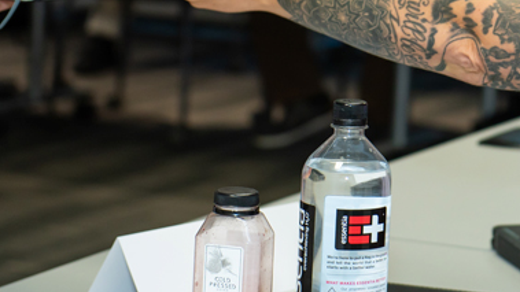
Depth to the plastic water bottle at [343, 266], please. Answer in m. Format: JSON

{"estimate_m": 1.574}

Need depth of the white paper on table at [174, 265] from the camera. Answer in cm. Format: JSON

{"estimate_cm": 181.2}

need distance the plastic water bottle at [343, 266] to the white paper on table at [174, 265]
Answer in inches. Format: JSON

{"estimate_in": 11.9}

